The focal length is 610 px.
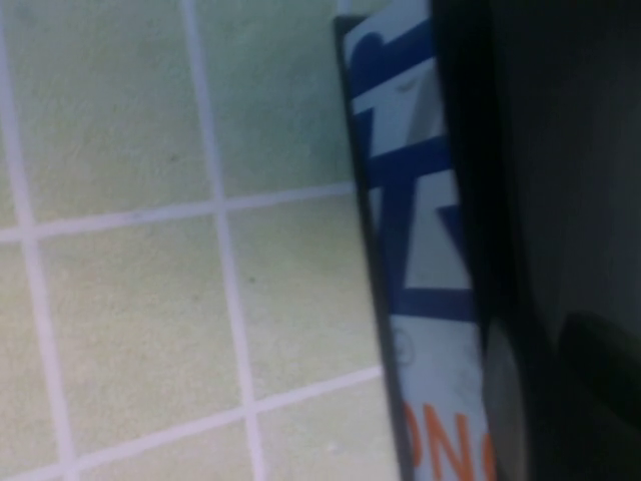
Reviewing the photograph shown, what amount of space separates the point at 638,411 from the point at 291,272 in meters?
0.081

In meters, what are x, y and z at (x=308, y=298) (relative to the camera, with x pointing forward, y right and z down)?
(0.151, -0.002, 0.011)

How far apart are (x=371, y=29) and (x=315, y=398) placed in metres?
0.090

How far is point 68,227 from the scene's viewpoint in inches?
5.02

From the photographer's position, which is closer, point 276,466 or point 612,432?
point 612,432

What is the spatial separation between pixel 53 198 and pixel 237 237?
40 mm

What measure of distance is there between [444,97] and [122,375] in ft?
0.297

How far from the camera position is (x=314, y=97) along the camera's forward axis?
5.98 inches

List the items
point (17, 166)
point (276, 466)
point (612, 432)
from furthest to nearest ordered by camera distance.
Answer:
point (276, 466), point (17, 166), point (612, 432)

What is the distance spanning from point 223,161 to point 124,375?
5.2cm

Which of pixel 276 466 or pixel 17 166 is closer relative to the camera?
pixel 17 166

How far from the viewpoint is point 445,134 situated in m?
0.129

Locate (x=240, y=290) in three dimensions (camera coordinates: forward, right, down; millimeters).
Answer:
(143, -18, 9)

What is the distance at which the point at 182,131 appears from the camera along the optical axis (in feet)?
0.452

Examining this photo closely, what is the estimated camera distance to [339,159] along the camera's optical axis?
155 millimetres

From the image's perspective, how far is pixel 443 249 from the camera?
5.32 inches

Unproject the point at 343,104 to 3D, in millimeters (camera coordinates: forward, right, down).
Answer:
(156, 6, -38)

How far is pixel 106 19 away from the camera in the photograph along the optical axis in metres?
0.131

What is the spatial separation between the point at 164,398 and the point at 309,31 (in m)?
0.094

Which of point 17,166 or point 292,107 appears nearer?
point 17,166

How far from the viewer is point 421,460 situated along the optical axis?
0.153 meters

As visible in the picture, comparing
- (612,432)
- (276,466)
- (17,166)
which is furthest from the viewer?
(276,466)

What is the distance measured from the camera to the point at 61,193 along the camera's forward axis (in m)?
0.127
